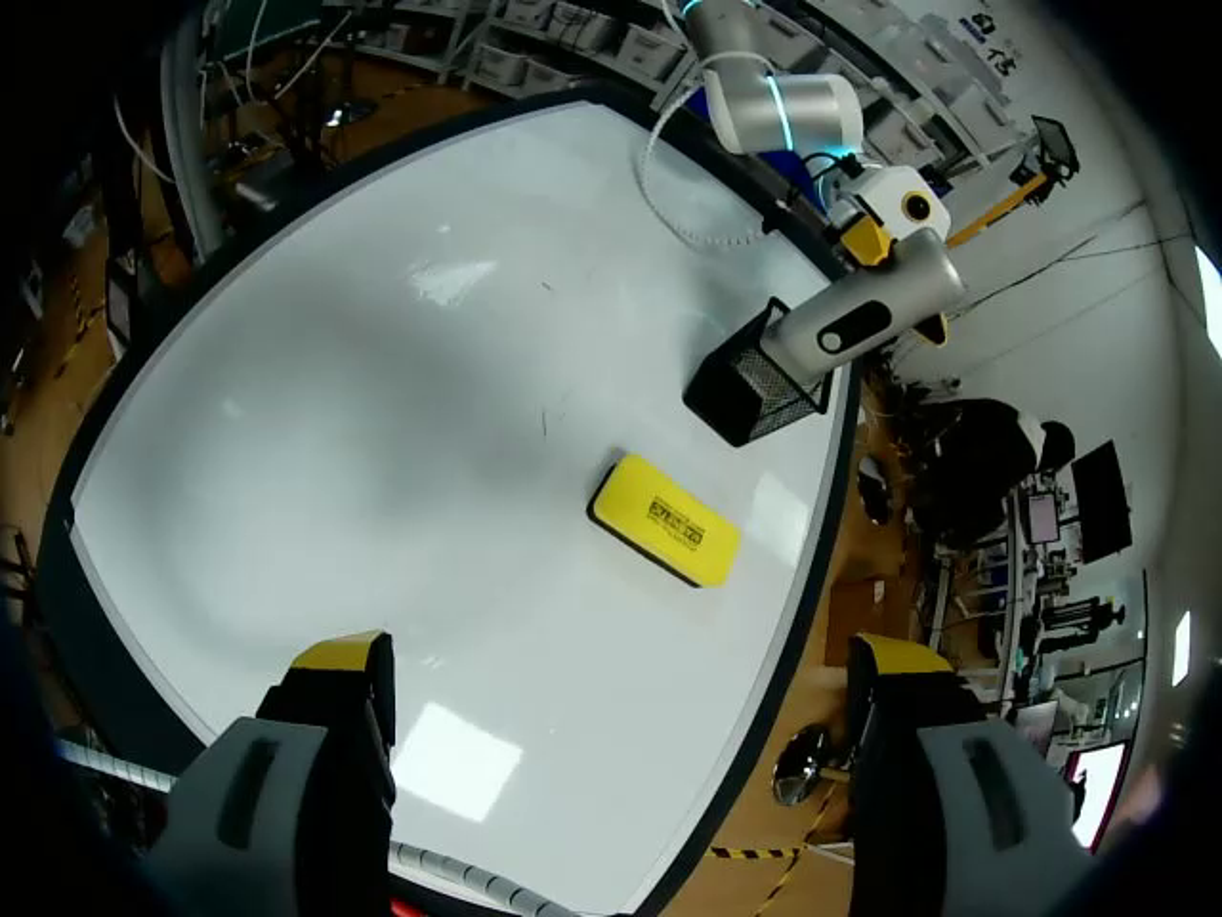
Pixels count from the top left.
Set the gripper width for the eraser at pixel (x=663, y=520): how wide is it?
Answer: Approx. 5.5 centimetres
How far away from the viewer does the eraser at pixel (x=663, y=520) sit?
Answer: Approx. 27.0 centimetres
